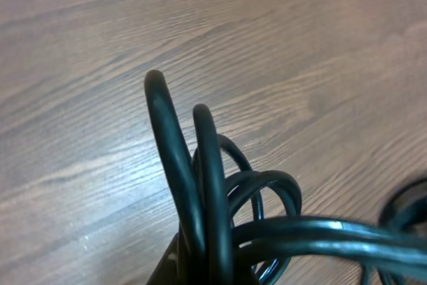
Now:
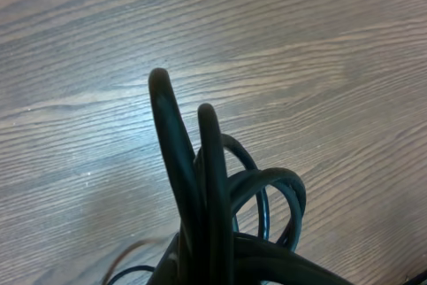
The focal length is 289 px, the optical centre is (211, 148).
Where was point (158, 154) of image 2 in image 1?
[149, 207]
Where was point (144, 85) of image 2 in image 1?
[128, 148]
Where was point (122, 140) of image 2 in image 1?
[114, 201]
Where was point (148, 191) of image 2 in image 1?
[143, 245]
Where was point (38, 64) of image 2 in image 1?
[32, 146]
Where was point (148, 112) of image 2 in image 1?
[135, 172]
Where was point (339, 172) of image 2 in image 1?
[323, 197]
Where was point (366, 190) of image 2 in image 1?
[354, 210]
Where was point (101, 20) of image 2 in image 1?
[84, 99]
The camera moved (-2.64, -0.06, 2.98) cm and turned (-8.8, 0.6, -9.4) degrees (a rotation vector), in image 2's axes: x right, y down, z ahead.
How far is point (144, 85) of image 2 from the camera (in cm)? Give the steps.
Match in image 1: (128, 148)
Lens distortion: small
Without the rotation = (128, 148) rotated by (8.8, -0.6, 9.4) degrees = (128, 89)
Disparity in x = 128 - 144 = -16 px
Pixels from centre = 128 - 211 = -83 px
Depth = (focal length · move right - pixels from centre · move ahead) / disparity = (289 · (-2.64) - (-83) · 2.98) / (-16) = (-762.96 - (-247.34)) / (-16) = -515.62 / (-16) = 32.2 cm
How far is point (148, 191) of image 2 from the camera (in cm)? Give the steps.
Match in image 1: (143, 245)
Lens distortion: small
Without the rotation = (143, 245) rotated by (8.8, -0.6, 9.4) degrees = (131, 186)
Disparity in x = 131 - 148 = -17 px
Pixels from centre = 131 - 211 = -80 px
Depth = (focal length · move right - pixels from centre · move ahead) / disparity = (289 · (-2.64) - (-80) · 2.98) / (-17) = (-762.96 - (-238.4)) / (-17) = -524.56 / (-17) = 30.9 cm
